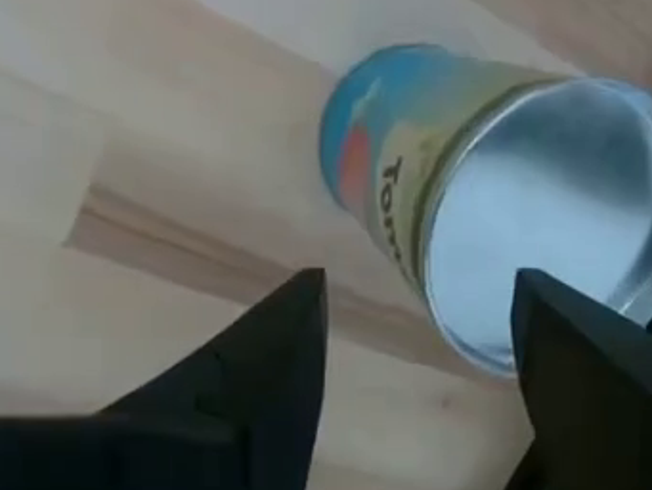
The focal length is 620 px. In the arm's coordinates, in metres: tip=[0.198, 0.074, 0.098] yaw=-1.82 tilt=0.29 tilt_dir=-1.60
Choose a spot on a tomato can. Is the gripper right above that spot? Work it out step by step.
Tomato can: pixel (511, 198)
Where the gripper would land: (392, 252)
Offset right in the picture ≈ 0.022 m
Offset up in the picture ≈ 0.012 m
Picture right, in the arm's axes = (cos(yaw), sin(yaw)) = (cos(-1.82), sin(-1.82)) = (-0.247, -0.969)
Picture up, in the arm's axes = (-sin(yaw), cos(yaw)) = (0.969, -0.247)
Move = offset right × picture right + offset up × picture up = 0.022 × (-0.247, -0.969) + 0.012 × (0.969, -0.247) = (0.006, -0.024) m
New position = tip + move = (0.198, 0.074) + (0.006, -0.024) = (0.204, 0.050) m
Length of the move = √(0.006² + (-0.024)²) = 0.025 m
Lined up (within 0.02 m)? 0.025 ≥ 0.02, so no
